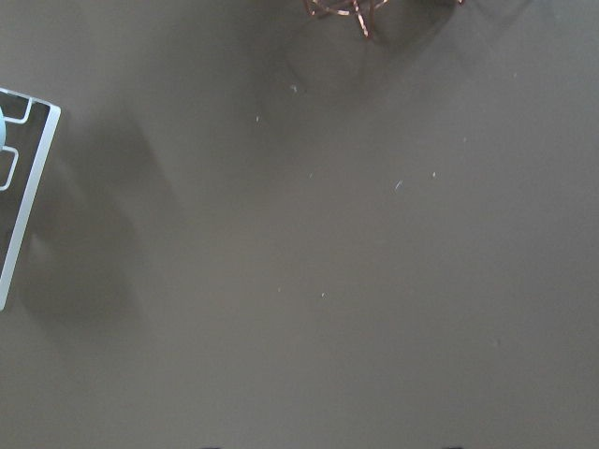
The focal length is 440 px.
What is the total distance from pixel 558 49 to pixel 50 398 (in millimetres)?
642

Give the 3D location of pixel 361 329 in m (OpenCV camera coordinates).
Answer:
(0.062, 0.103, 0.435)

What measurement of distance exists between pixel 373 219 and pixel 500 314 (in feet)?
0.497

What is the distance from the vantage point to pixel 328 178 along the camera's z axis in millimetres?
444

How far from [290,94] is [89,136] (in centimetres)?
22.8

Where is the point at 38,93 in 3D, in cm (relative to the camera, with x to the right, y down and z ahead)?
(-29.5, -15.2, 49.0)

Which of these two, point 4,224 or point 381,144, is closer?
point 381,144

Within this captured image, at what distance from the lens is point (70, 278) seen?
0.477m

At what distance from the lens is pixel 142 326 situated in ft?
1.526

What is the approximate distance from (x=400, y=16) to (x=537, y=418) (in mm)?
417

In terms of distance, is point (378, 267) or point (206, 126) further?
point (206, 126)

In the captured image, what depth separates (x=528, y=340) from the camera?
41.6 cm

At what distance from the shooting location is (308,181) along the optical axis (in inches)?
17.58

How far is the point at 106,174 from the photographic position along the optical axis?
476 mm

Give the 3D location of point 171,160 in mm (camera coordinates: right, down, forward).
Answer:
(-138, -72, 468)

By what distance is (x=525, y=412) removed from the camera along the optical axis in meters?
0.414

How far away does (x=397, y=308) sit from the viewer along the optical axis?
0.431 meters

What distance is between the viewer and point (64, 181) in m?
0.482

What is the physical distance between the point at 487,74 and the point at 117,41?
1.296 ft

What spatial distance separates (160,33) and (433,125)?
12.21 inches
